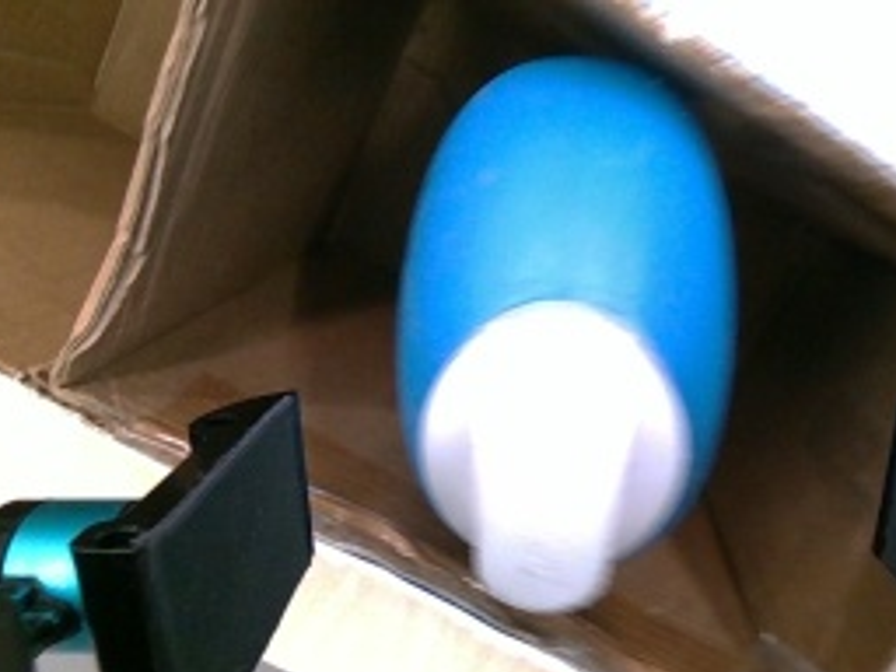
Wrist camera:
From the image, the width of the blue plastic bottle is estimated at 5.2 centimetres.
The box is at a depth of 21.4 centimetres.
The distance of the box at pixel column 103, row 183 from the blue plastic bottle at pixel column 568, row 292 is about 17.7 centimetres.
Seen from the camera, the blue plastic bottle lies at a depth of 10.1 centimetres.
